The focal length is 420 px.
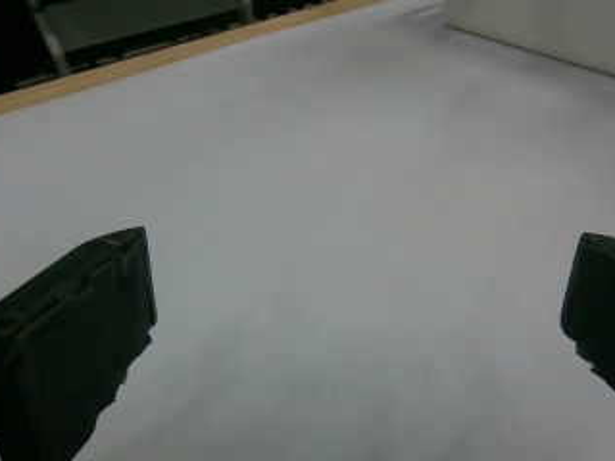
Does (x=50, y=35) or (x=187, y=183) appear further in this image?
(x=50, y=35)

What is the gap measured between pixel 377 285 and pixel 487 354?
55 millimetres

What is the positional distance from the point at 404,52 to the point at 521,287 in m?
0.282

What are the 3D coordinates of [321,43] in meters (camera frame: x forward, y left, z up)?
(0.419, -0.015, 0.189)

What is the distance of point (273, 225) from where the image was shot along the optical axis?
22.9cm

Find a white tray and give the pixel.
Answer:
[585,37]

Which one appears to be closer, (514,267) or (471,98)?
(514,267)

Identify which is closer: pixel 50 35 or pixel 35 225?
pixel 35 225

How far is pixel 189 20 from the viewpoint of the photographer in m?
1.701

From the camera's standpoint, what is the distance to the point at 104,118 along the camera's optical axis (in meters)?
0.327

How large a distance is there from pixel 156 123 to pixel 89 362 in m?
0.279

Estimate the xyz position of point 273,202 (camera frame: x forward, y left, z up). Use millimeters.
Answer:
(243, 19, 16)

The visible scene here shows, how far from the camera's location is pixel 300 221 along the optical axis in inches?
9.07

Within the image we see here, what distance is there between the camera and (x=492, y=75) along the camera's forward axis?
35.0 cm

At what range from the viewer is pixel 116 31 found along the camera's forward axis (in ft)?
5.142

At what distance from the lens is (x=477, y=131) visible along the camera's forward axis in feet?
0.948

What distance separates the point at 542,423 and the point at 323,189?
0.520 ft

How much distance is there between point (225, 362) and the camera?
0.563 ft
